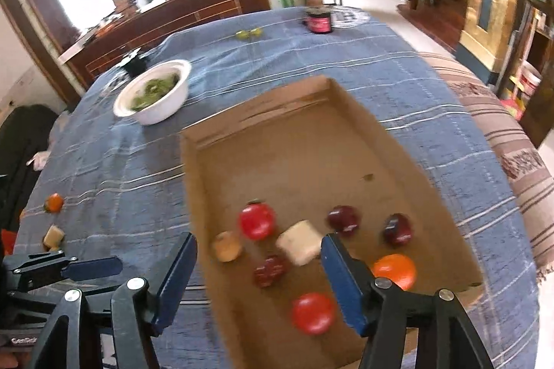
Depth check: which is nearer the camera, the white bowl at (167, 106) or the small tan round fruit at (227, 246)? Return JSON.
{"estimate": "small tan round fruit"}
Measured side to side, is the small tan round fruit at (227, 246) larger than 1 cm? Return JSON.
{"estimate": true}
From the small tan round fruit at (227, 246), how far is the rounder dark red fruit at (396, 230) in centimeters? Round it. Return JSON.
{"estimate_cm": 15}
